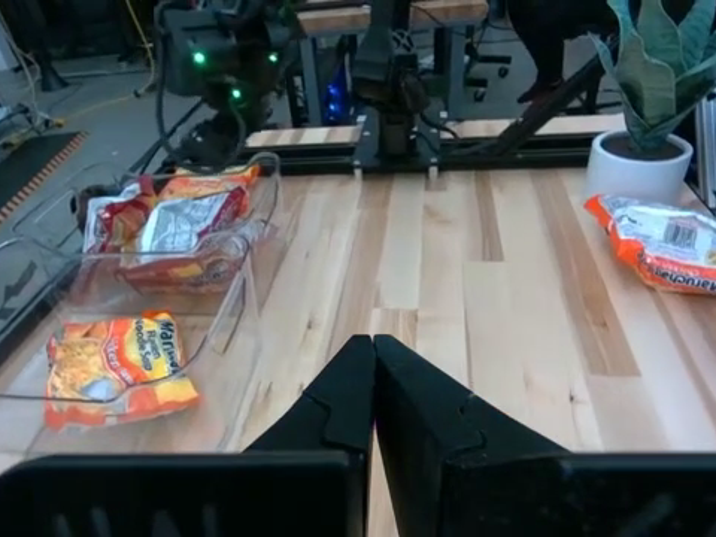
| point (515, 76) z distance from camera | 355 cm. |
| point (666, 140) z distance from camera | 57 cm. |
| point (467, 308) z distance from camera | 49 cm. |
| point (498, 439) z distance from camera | 6 cm. |
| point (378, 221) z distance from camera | 63 cm. |
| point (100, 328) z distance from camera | 42 cm. |
